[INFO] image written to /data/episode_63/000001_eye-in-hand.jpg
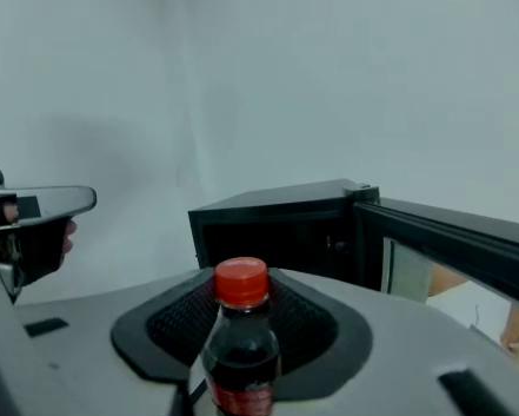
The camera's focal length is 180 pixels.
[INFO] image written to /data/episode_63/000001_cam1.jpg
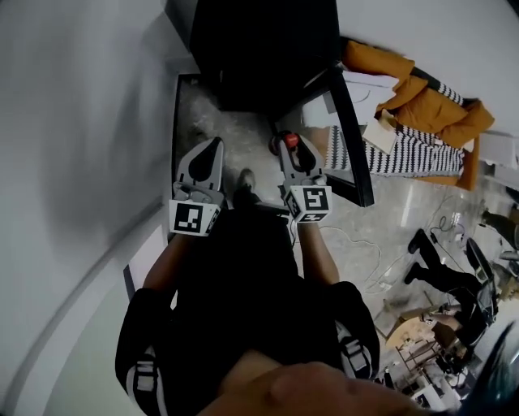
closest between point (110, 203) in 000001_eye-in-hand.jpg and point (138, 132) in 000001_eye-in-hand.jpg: Point (110, 203) in 000001_eye-in-hand.jpg
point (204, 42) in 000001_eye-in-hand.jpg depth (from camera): 572 mm
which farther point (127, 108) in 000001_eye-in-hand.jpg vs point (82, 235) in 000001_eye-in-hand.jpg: Point (127, 108) in 000001_eye-in-hand.jpg
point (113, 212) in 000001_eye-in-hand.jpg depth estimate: 467 mm
